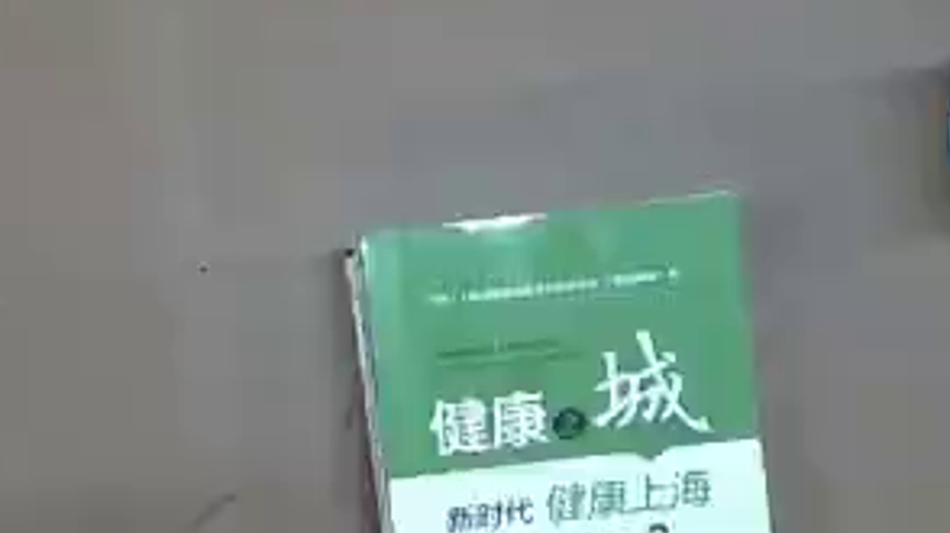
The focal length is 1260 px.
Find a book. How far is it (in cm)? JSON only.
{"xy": [557, 360], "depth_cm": 56.8}
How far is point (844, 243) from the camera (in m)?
0.612
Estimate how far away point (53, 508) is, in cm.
61.1
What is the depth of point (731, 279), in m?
0.568
